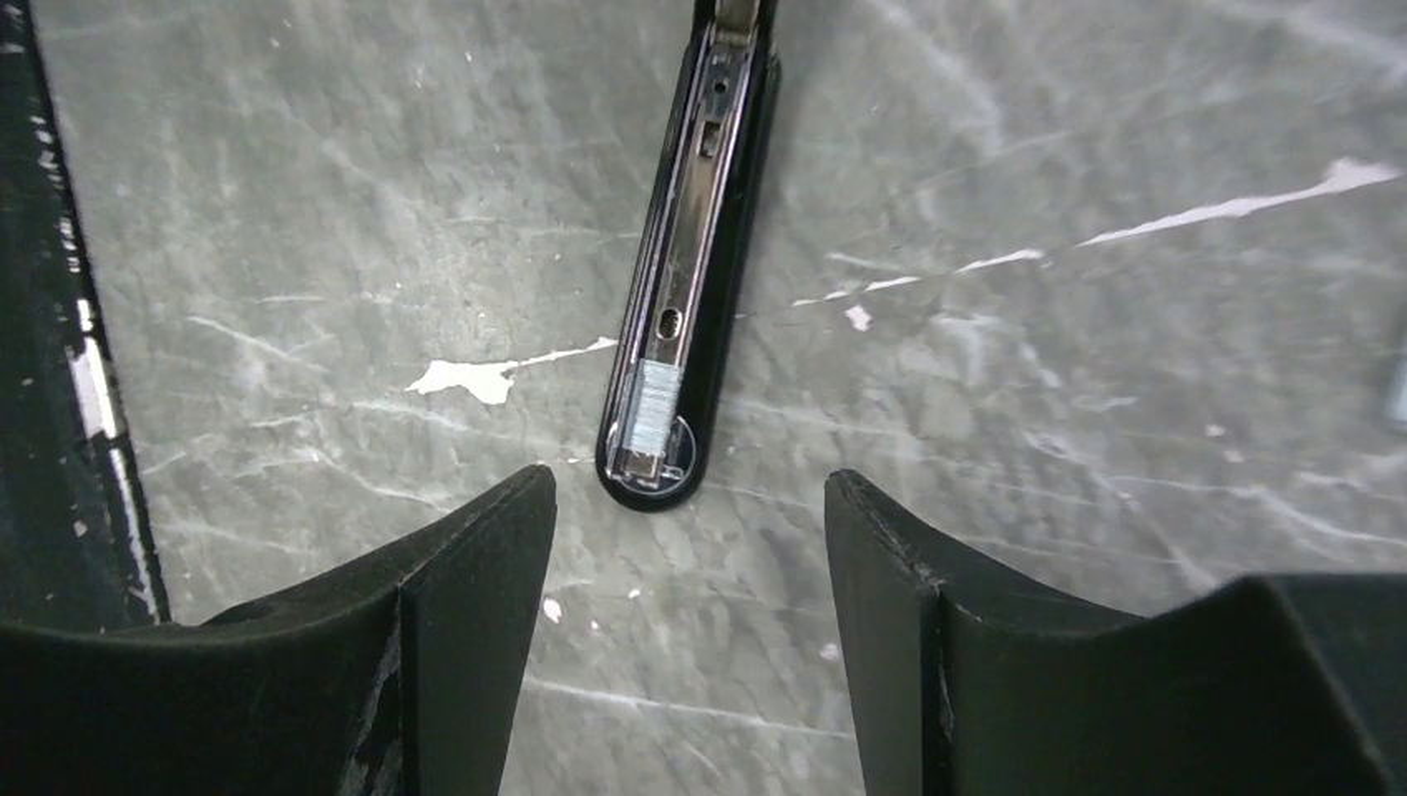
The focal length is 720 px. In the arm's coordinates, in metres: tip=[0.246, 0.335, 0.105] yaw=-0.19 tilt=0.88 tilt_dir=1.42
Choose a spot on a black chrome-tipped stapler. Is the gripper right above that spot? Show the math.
Black chrome-tipped stapler: pixel (666, 377)
Spot straight below the gripper: (713, 453)
Offset right in the image ≈ -0.013 m
Offset up in the image ≈ 0.024 m
Image right, in the arm's axes = (cos(yaw), sin(yaw)) = (cos(-0.19), sin(-0.19)) = (0.982, -0.189)
Image up, in the arm's axes = (-sin(yaw), cos(yaw)) = (0.189, 0.982)
Move = offset right · image right + offset up · image up = -0.013 · (0.982, -0.189) + 0.024 · (0.189, 0.982) = (-0.008, 0.026) m
New position = tip + move = (0.246, 0.335) + (-0.008, 0.026) = (0.238, 0.361) m
Distance to move = √((-0.008)² + 0.026²) = 0.027 m
Lined up (within 0.02 m)? 0.027 ≥ 0.02, so no
